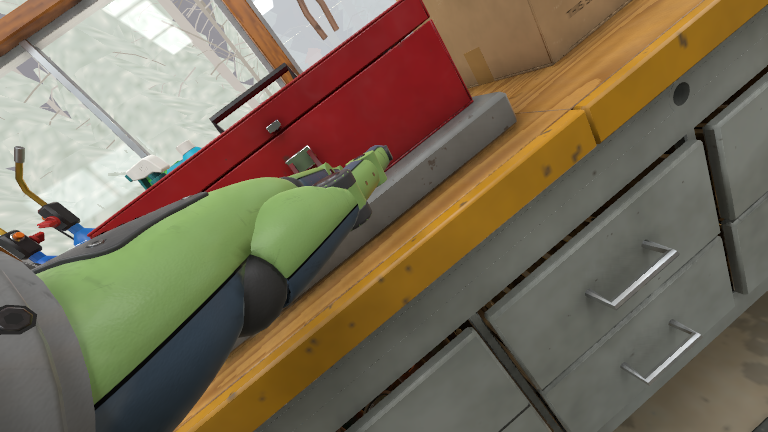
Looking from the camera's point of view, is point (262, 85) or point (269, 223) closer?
point (269, 223)

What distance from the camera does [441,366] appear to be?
0.351 m

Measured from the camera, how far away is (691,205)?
40.1 centimetres

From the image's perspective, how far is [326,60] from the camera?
300mm

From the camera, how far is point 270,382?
0.266m

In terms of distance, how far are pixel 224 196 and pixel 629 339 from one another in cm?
56.8

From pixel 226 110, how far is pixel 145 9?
11.335 m

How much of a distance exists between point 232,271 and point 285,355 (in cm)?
23.0

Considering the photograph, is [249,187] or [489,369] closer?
[249,187]

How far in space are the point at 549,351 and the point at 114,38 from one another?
9.920 metres

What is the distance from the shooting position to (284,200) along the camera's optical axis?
0.095 m

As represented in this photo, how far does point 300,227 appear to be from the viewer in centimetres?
8.9

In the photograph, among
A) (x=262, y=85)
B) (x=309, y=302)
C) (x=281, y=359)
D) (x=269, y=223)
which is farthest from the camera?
(x=262, y=85)

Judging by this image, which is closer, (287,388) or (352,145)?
(287,388)

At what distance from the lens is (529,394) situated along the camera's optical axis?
44.2 cm

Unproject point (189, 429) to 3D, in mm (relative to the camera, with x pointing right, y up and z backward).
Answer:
(-167, -183, -259)

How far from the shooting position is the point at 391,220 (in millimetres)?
327

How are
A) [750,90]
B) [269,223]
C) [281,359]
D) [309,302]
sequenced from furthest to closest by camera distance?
[750,90] → [309,302] → [281,359] → [269,223]

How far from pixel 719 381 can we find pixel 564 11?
2.721ft

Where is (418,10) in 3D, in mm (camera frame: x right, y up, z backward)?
(36, 212, -312)

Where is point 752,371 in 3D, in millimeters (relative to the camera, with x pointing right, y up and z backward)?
(773, -326, -633)

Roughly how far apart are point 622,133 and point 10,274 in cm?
47.4

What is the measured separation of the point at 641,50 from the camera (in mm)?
307
